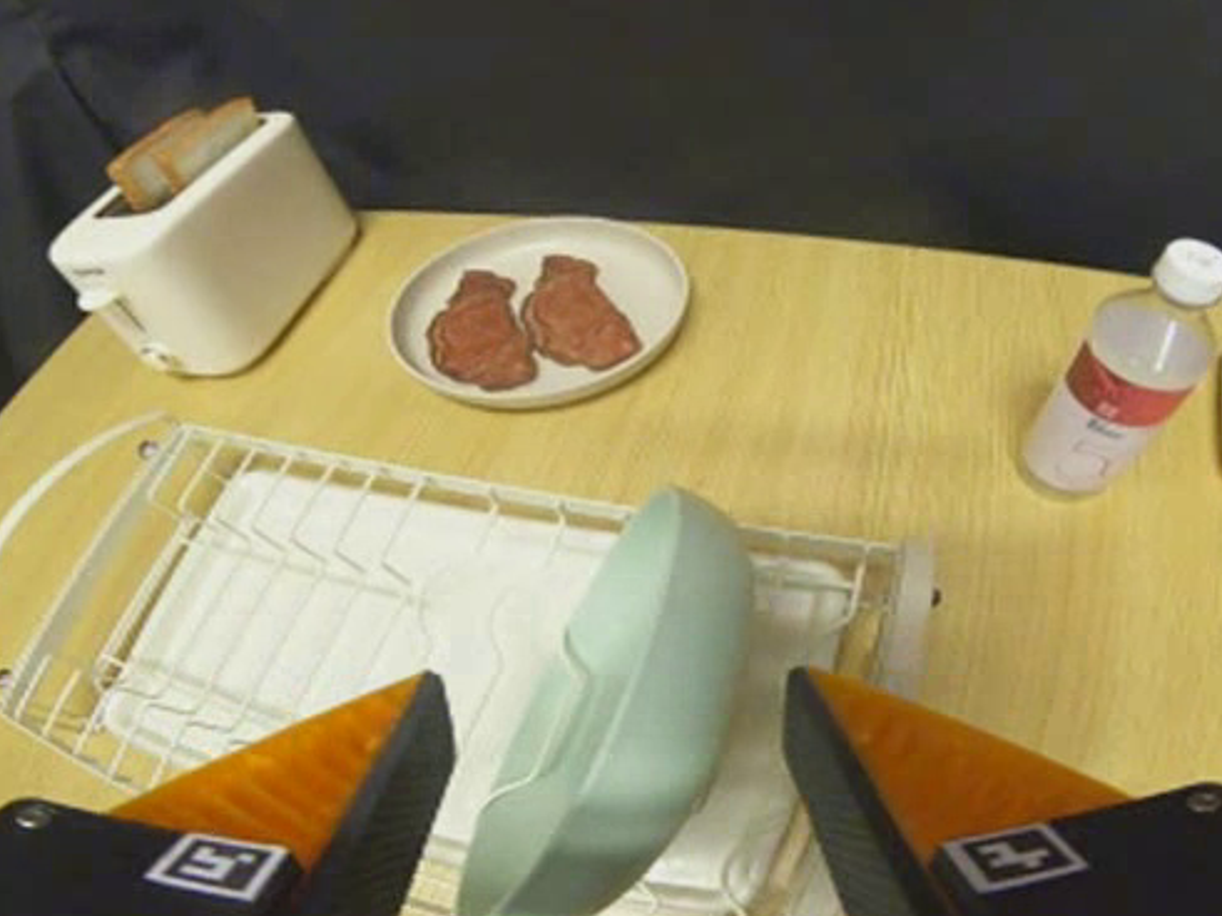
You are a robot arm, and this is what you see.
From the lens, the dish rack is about 429 mm away.
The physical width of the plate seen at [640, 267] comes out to 201 mm.
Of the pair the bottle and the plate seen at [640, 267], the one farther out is the plate.
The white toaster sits 487 mm from the camera.
